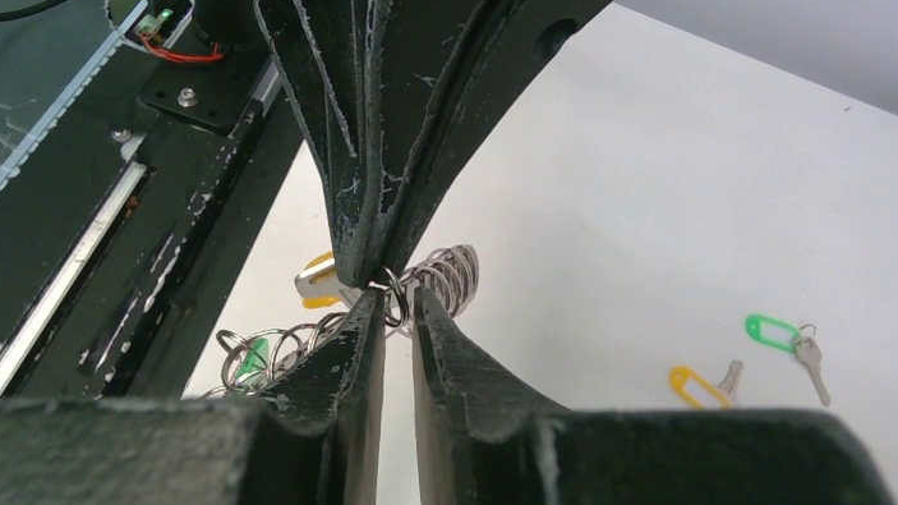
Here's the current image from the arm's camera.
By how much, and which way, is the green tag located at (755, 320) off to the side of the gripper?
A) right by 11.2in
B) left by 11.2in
A) right by 11.2in
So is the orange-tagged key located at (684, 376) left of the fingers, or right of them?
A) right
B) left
A) right
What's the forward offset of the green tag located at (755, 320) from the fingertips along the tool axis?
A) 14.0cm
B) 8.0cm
A) 14.0cm
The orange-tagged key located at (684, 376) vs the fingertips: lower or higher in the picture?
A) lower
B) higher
A) lower
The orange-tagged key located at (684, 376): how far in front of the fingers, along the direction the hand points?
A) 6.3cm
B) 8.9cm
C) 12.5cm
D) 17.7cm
B) 8.9cm
